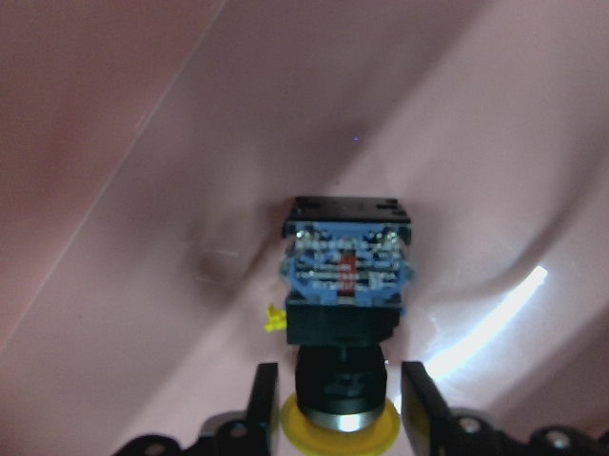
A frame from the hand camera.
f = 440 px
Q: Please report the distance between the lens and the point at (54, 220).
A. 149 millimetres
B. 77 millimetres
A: A.
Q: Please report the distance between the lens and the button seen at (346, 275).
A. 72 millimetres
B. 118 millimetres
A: B.
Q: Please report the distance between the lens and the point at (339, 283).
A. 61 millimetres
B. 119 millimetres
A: B.
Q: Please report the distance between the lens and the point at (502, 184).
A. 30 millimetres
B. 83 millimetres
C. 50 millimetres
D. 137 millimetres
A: D.
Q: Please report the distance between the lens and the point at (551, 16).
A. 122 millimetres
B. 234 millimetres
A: A.
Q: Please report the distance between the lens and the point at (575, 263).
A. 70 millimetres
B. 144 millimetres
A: B.
